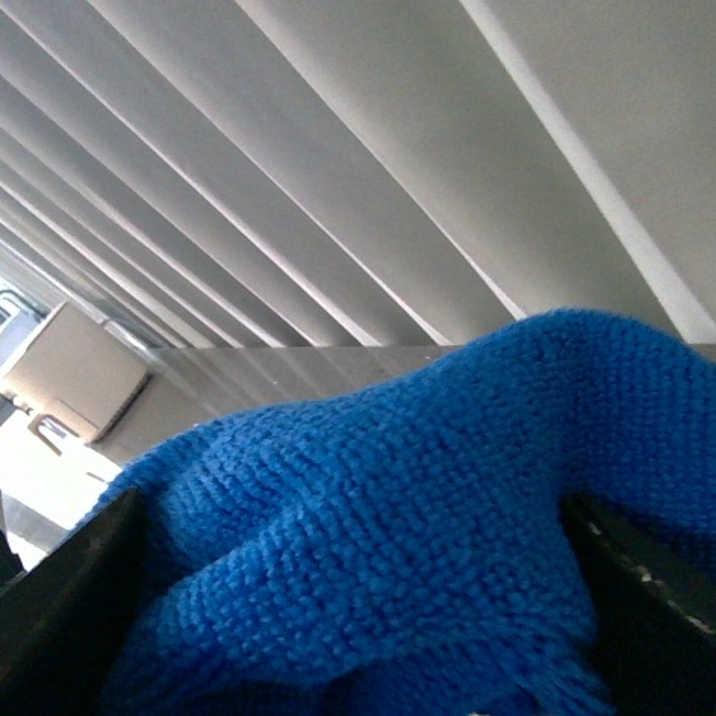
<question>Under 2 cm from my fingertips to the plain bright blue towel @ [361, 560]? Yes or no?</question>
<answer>No</answer>
